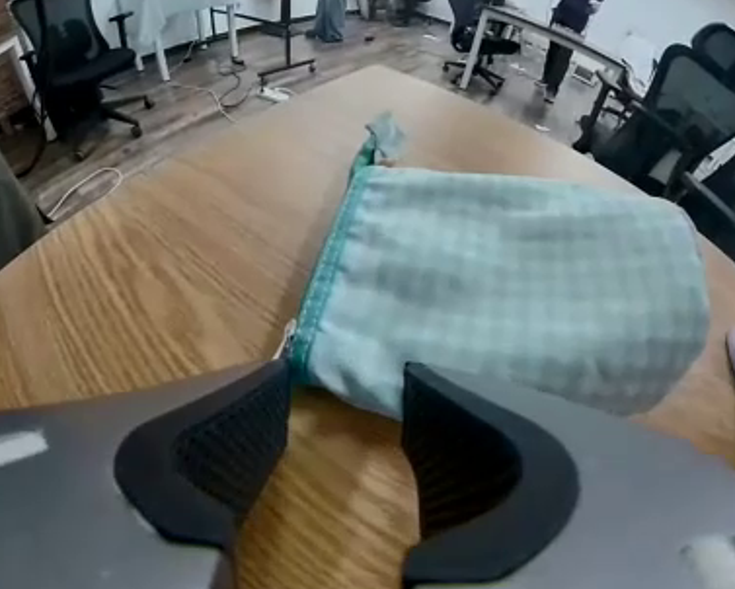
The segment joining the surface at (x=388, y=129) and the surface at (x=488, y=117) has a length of 6.3 inches.
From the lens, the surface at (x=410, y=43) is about 114.0 inches away.
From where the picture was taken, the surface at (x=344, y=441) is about 4.8 inches away.
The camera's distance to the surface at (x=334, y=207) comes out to 7.0 inches.
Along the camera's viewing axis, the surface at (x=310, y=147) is 8.1 inches out.
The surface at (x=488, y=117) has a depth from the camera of 11.1 inches.
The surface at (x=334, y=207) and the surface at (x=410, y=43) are 164.0 inches apart.
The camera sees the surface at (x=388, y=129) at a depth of 8.0 inches.
